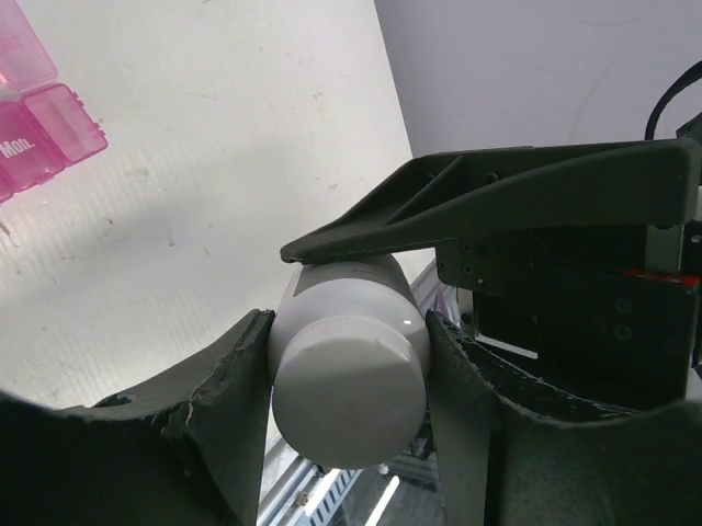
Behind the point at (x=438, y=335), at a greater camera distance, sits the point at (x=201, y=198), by 19.9 cm.
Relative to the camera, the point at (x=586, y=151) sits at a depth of 13.5 cm.
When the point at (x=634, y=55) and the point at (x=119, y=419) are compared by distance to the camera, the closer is the point at (x=119, y=419).
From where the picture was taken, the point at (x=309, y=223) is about 42.1 cm away.
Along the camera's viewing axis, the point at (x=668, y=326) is 13.4 cm out.
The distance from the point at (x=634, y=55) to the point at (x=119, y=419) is 61.0 cm.
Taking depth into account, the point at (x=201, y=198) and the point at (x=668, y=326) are 29.2 cm apart.
